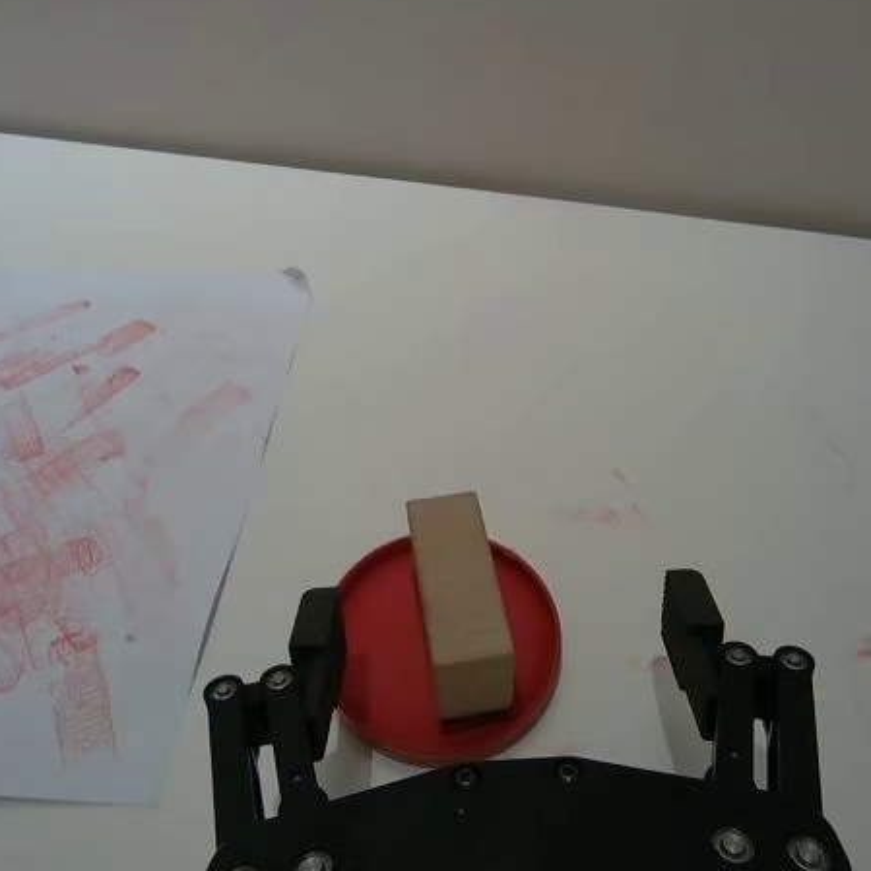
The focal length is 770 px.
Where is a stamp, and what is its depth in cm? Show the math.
Location: (460, 606)
Endpoints: (444, 496), (482, 714)
Size in pixels = √((482 - 444)² + (714 - 496)²) = 221 px
True size ≈ 5.3 cm
Distance from the camera = focal length × true size / size in pixels = 770 × 5.3 / 221 = 18.5 cm
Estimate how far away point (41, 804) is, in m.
0.178
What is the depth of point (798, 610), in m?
0.219
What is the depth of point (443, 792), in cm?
10.9
